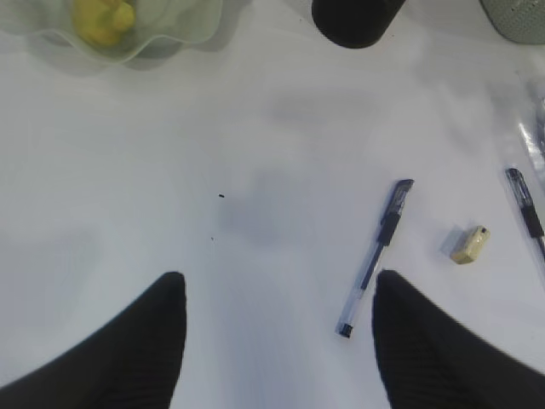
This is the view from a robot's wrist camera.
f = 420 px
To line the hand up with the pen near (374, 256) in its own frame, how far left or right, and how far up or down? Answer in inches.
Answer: right: 3 inches and down: 4 inches
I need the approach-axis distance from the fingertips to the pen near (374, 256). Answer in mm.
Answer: 205 millimetres
